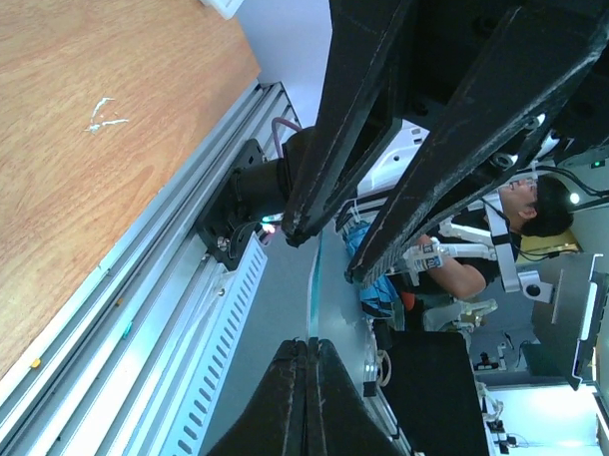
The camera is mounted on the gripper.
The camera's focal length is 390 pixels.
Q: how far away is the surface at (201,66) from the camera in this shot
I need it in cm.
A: 46.1 cm.
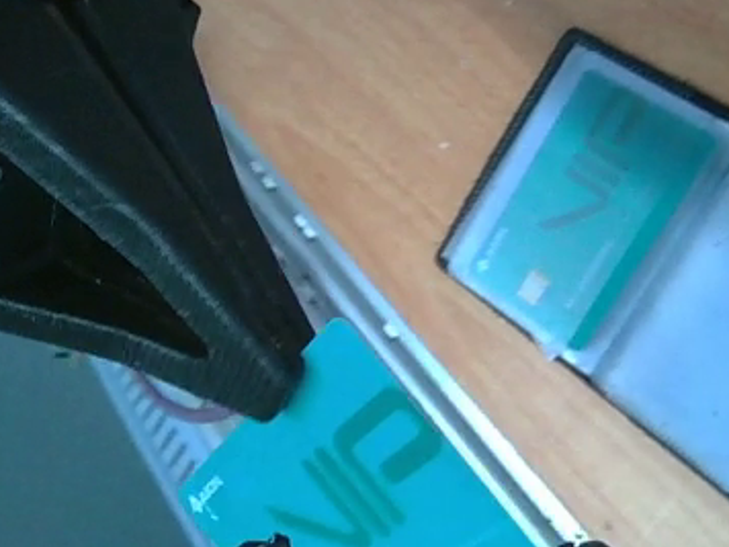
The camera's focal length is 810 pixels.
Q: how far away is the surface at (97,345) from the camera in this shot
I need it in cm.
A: 15.2 cm.
